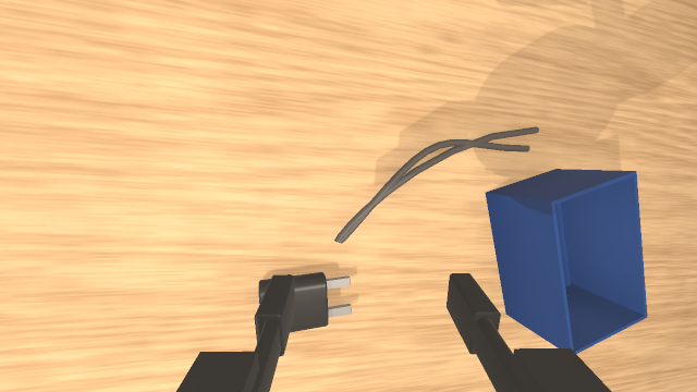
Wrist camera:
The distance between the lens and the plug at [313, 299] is 205 mm.
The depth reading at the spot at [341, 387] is 238 mm.
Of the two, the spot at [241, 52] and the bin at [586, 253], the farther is the bin at [586, 253].
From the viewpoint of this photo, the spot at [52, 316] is 182 mm away.
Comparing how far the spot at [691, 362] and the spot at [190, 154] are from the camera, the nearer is the spot at [190, 154].
